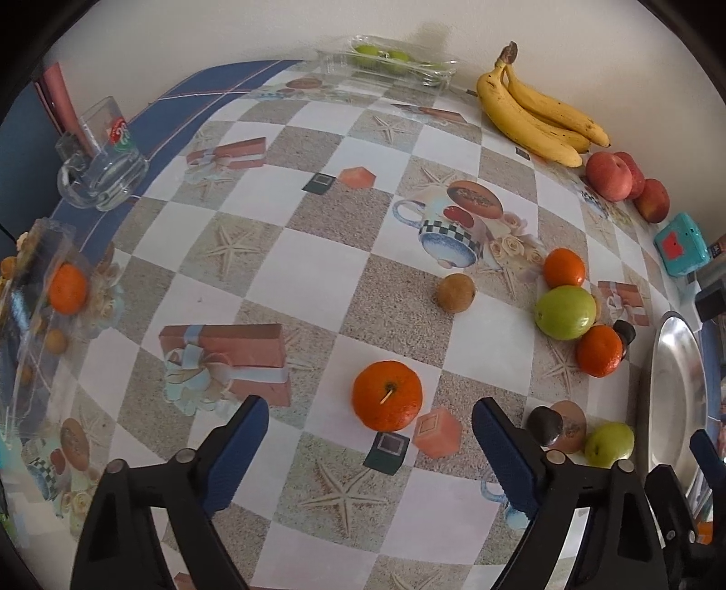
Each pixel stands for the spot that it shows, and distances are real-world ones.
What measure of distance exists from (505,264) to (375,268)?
102 millimetres

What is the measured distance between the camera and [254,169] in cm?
20.7

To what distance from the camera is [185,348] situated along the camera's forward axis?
0.15 metres

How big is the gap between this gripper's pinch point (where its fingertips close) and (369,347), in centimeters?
3.7

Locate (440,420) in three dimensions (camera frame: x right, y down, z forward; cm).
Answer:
(4.2, 5.9, 15.2)

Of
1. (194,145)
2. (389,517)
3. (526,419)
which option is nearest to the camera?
(389,517)

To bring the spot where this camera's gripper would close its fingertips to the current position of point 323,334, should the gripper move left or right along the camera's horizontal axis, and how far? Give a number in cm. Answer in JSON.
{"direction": "left", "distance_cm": 2.6}

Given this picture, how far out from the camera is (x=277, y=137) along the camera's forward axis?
0.725 feet

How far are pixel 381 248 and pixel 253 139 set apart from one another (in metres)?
0.18

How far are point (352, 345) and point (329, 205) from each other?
0.357 feet

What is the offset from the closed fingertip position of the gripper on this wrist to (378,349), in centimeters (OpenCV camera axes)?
(0.6, -1.7, 3.3)

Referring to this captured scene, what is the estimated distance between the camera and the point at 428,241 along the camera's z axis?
0.634 ft

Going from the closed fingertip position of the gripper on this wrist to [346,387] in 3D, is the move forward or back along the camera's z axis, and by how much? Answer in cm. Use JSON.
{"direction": "forward", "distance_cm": 2.4}

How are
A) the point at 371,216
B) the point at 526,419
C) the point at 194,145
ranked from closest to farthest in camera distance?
the point at 526,419, the point at 371,216, the point at 194,145

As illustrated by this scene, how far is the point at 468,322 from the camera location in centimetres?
17.4

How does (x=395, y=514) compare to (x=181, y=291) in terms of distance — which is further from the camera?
(x=181, y=291)

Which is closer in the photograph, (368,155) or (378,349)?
(378,349)

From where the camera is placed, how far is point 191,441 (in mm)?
134

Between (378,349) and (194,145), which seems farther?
(194,145)

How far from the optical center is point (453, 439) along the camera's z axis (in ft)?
0.48

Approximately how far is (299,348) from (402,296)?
2.82 inches

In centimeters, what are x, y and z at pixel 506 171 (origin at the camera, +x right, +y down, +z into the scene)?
(14.2, -15.1, 23.0)

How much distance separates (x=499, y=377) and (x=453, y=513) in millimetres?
91

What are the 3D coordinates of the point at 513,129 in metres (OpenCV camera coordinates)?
(0.174, -0.227, 0.242)

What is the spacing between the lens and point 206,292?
0.546 feet

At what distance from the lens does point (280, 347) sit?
0.522 ft

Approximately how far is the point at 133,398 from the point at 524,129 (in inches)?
18.02
